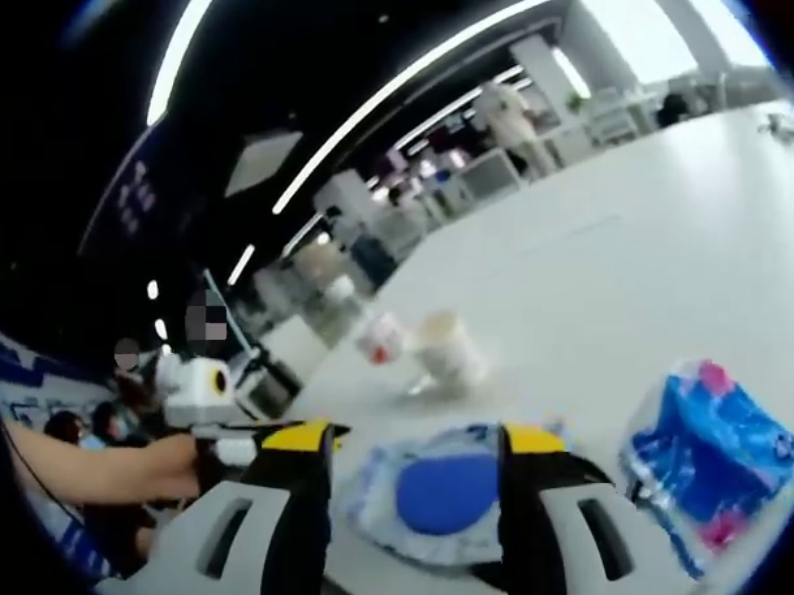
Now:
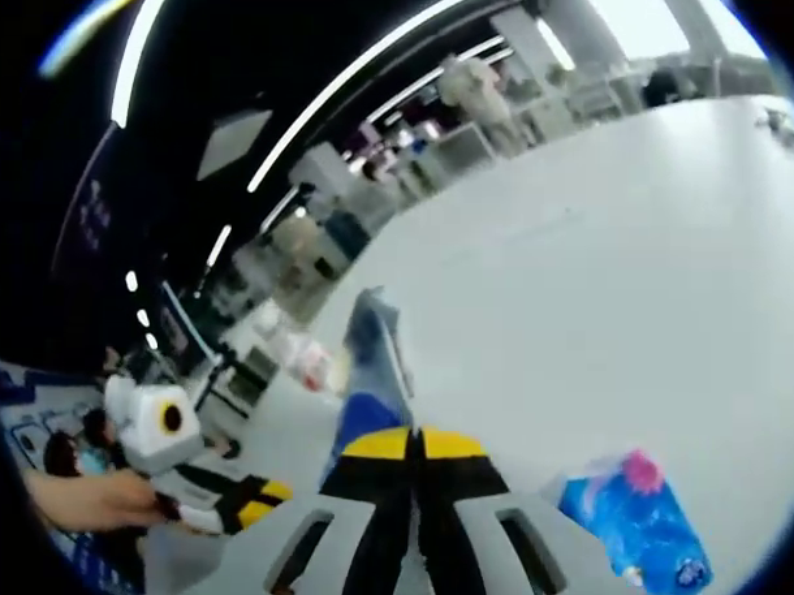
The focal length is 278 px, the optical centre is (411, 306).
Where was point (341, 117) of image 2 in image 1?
[368, 144]
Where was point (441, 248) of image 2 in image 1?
[487, 253]
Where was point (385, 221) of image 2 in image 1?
[413, 245]
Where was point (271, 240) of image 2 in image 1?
[292, 264]
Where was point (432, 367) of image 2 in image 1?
[501, 342]
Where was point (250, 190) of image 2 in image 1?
[275, 212]
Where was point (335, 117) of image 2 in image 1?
[362, 143]
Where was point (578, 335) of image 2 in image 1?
[632, 298]
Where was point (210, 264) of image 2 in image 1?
[231, 282]
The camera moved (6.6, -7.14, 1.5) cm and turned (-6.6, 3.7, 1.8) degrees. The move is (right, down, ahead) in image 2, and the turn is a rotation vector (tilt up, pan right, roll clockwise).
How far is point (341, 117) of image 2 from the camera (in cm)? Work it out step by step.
In image 1: (368, 144)
Lens distortion: too large to triangulate
Depth by eye ≈ 416.0 cm
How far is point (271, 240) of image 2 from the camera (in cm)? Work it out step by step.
In image 1: (292, 264)
Lens distortion: too large to triangulate
Depth by eye ≈ 473.9 cm
